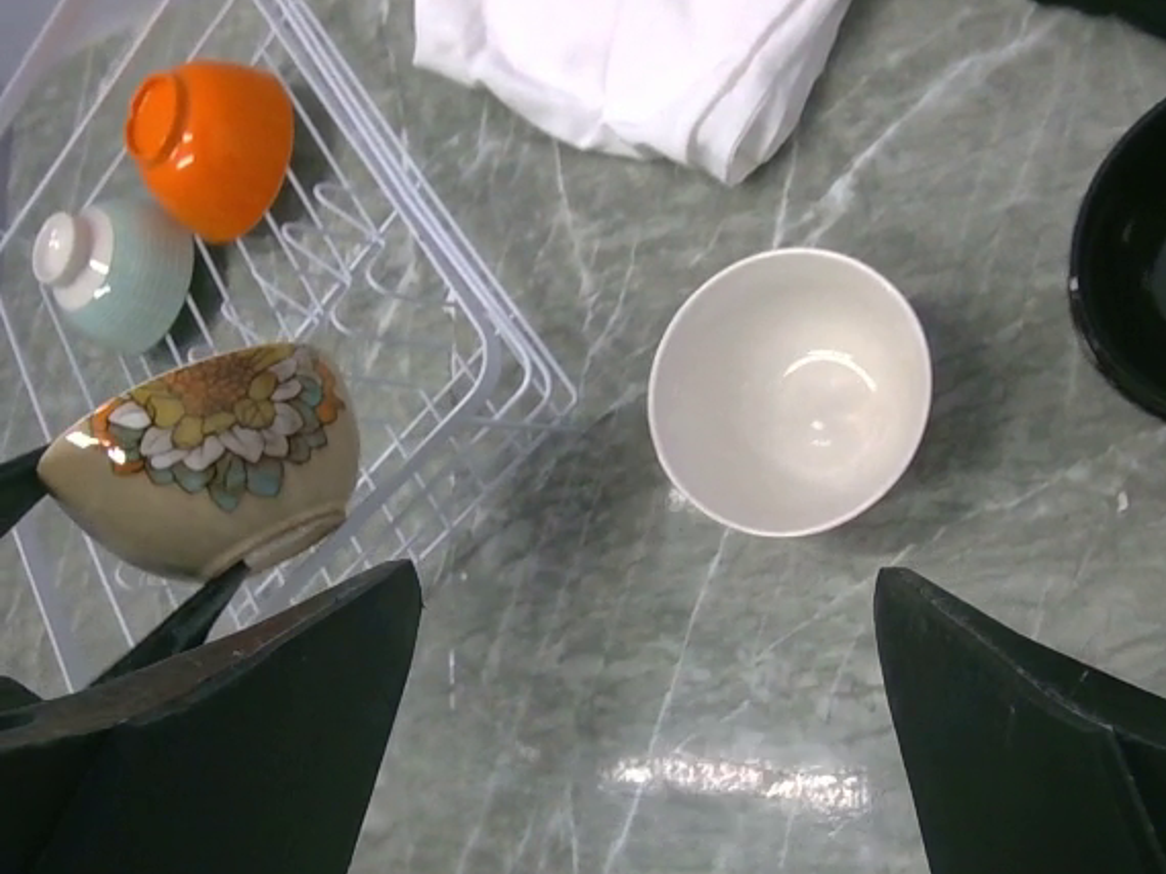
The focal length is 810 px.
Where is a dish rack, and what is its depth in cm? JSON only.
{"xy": [356, 267], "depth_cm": 51.0}
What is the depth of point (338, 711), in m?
0.116
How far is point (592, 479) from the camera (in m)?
0.424
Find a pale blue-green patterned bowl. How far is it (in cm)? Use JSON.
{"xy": [115, 260], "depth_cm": 52.1}
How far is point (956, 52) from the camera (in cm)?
36.2
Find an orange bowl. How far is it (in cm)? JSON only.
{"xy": [211, 123], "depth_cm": 48.0}
